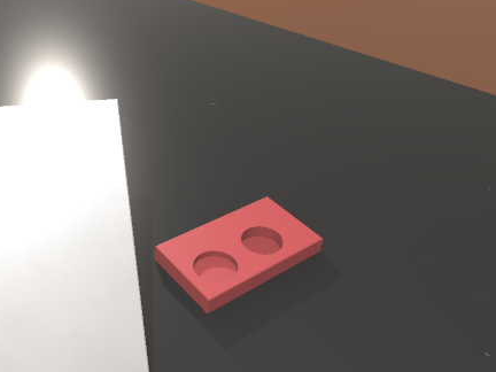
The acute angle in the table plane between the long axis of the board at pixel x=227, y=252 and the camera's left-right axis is 41 degrees.
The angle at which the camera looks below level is 35 degrees.
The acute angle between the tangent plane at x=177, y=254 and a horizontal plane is 0 degrees.
